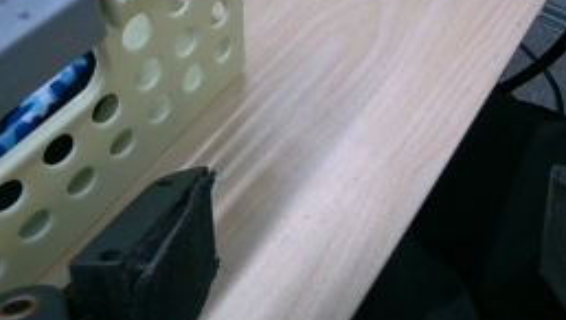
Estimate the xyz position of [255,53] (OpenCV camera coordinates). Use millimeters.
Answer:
(-10, -42, 191)

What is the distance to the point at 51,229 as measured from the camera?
0.133m

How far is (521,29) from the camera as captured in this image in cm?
20.1

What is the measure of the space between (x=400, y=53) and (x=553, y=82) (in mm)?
1116

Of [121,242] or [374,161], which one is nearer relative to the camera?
[121,242]

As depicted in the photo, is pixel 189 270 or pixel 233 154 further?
pixel 233 154

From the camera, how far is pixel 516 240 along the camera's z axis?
0.869 feet

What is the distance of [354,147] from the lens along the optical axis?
16.7 centimetres

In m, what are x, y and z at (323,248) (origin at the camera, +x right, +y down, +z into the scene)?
(0.013, 0.028, 0.147)

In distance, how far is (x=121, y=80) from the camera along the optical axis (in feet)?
0.411

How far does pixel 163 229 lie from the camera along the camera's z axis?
0.079 meters

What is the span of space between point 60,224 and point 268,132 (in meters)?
0.070

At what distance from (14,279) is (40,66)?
7.1cm

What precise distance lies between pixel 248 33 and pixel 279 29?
0.013 m

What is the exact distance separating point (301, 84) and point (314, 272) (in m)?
0.074

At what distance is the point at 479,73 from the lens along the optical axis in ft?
0.613

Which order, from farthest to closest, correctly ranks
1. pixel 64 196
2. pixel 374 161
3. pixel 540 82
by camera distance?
pixel 540 82 > pixel 374 161 > pixel 64 196

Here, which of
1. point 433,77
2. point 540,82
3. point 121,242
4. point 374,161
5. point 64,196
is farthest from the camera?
point 540,82

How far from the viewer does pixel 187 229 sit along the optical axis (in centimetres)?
8.6

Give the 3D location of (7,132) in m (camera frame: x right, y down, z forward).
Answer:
(-0.070, -0.007, 0.131)

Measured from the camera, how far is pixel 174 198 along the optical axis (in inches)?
3.38

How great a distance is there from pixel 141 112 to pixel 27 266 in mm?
50

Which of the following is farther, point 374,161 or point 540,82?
point 540,82
